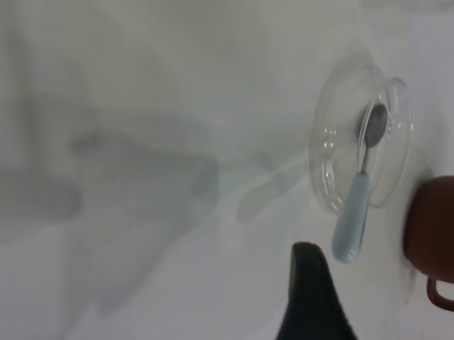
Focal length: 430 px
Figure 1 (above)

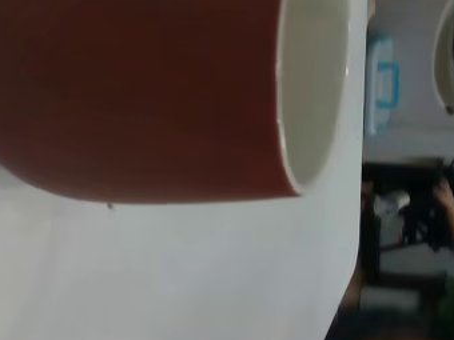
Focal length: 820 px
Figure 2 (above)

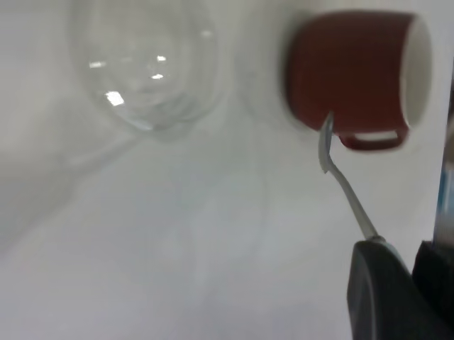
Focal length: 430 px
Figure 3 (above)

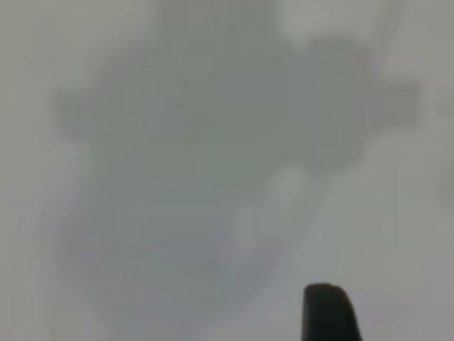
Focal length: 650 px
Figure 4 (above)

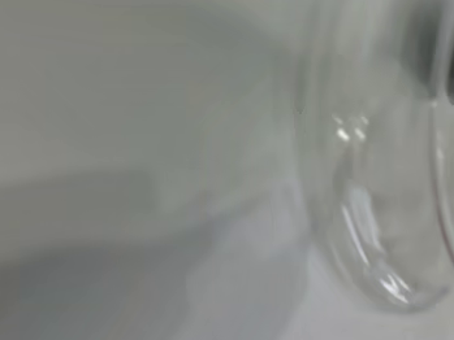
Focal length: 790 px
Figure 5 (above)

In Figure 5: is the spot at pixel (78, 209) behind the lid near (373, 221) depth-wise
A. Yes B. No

B.

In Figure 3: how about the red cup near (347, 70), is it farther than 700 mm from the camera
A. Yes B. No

B.

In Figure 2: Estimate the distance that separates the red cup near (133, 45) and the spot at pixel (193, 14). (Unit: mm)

16 mm

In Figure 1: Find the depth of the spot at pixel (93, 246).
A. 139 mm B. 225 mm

A.

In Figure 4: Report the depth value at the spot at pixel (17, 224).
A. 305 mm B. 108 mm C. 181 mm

A.

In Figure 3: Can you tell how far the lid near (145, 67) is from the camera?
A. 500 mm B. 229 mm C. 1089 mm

B.

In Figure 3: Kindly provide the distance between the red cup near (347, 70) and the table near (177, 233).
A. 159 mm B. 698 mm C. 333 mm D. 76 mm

A.

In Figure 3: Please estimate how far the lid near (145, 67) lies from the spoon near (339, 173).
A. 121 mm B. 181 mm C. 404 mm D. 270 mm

D.

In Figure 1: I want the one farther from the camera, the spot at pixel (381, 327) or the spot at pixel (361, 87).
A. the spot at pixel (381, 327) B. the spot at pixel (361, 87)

A.

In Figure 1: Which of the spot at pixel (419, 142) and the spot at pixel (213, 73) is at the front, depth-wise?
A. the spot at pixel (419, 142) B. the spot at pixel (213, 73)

B.

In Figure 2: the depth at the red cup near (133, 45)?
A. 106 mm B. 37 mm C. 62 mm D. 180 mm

D.

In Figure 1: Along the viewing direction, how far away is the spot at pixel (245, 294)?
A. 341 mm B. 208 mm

B.

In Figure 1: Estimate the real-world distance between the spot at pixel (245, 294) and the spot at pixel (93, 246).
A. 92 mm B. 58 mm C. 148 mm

A.

